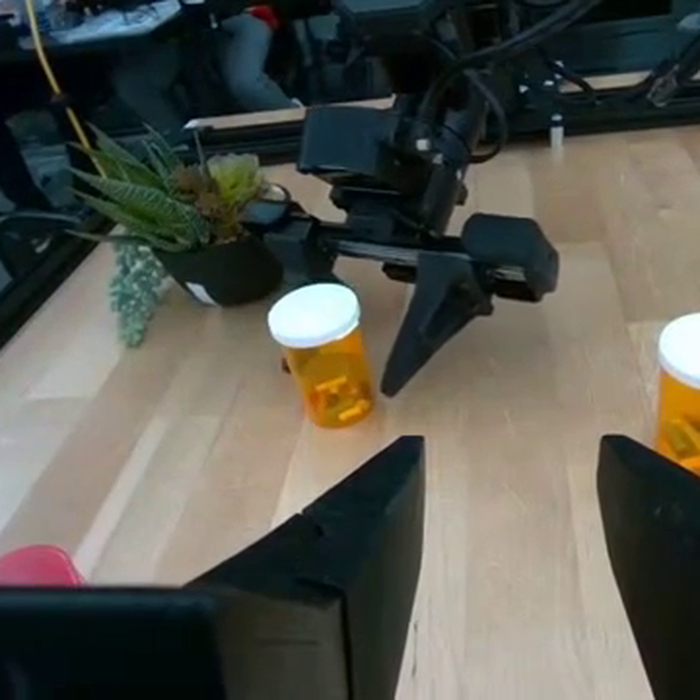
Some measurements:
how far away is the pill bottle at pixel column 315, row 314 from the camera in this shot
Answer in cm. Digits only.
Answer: 31.1
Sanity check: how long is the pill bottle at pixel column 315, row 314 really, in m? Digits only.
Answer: 0.075
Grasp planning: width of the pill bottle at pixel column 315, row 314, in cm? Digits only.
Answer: 3.7
